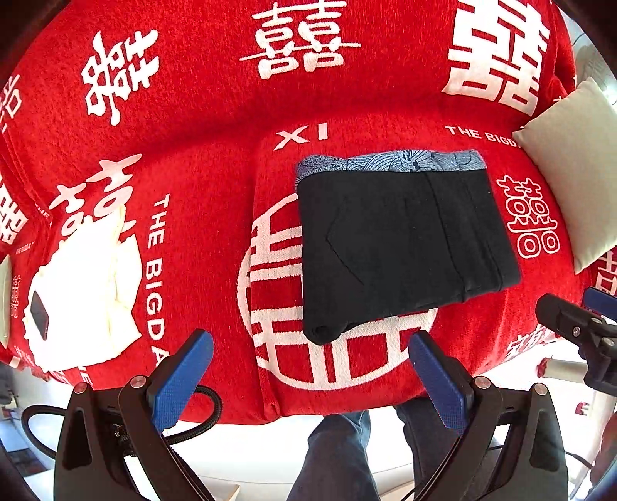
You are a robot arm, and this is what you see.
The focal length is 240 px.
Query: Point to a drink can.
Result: Drink can not found.
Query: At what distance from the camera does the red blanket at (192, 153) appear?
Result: 0.409 m.
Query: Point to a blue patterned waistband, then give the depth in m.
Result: (390, 164), 0.269 m
